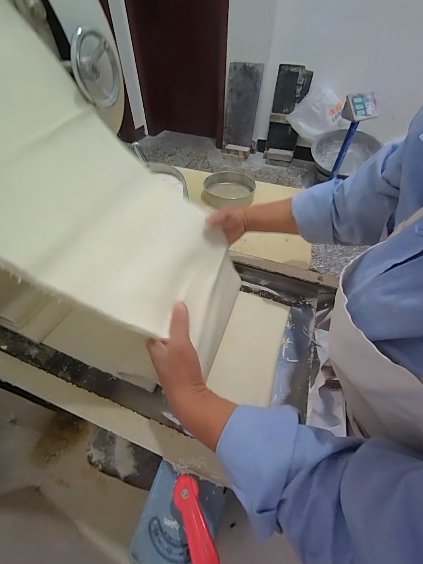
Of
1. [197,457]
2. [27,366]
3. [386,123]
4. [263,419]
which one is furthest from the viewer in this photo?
[386,123]

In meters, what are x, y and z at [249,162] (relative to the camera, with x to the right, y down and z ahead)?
(0.405, -1.268, 2.330)

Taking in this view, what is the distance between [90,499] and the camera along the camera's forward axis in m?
0.726

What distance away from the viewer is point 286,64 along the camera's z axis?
1.828 metres

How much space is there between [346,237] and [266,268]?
0.631 ft

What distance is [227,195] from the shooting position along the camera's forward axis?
2.493 feet

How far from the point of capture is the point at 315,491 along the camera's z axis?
0.190 metres

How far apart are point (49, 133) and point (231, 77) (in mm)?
2359

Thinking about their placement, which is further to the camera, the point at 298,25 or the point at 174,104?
the point at 174,104

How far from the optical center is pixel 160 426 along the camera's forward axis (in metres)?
0.341

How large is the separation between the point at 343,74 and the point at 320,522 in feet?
8.895

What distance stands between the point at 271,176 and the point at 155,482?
228.3cm

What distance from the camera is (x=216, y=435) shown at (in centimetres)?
23.0

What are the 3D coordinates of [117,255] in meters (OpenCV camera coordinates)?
(-0.128, -0.038, 0.311)

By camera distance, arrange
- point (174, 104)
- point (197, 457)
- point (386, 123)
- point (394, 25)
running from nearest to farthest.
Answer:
point (197, 457) < point (394, 25) < point (386, 123) < point (174, 104)

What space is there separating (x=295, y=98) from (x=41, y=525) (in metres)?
2.976

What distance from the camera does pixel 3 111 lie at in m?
0.278

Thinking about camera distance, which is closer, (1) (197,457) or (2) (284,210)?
(1) (197,457)

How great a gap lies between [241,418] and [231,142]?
2.596 m

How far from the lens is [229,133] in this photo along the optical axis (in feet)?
7.289

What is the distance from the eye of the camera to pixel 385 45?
1608 mm

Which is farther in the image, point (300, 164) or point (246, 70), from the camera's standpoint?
point (300, 164)

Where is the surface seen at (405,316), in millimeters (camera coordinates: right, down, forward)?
(134, 23, 155)
